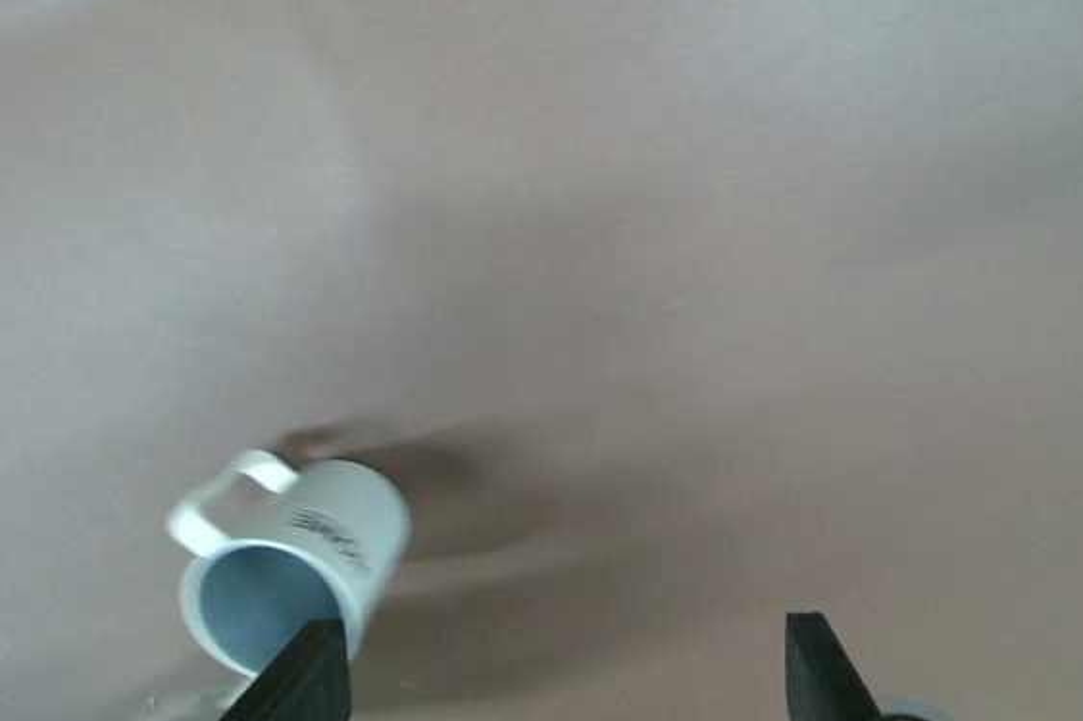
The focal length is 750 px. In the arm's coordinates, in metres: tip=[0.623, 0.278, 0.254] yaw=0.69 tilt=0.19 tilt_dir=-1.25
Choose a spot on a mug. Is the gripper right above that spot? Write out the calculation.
Mug: at (293, 548)
Going straight down, the gripper lands at: (629, 323)
Offset right in the picture ≈ -0.153 m
Offset up in the picture ≈ -0.082 m
Picture right, in the arm's axes = (cos(yaw), sin(yaw)) = (cos(0.69), sin(0.69)) = (0.771, 0.637)
Picture up, in the arm's axes = (-sin(yaw), cos(yaw)) = (-0.637, 0.771)
Move = offset right * picture right + offset up * picture up = -0.153 * (0.771, 0.637) + (-0.082) * (-0.637, 0.771) = (-0.066, -0.161) m
Goal = tip + move = (0.623, 0.278) + (-0.066, -0.161) = (0.557, 0.117) m
Length of the move = sqrt((-0.066)^2 + (-0.161)^2) = 0.174 m
Lined up (within 0.02 m)? 0.174 >= 0.02, so no
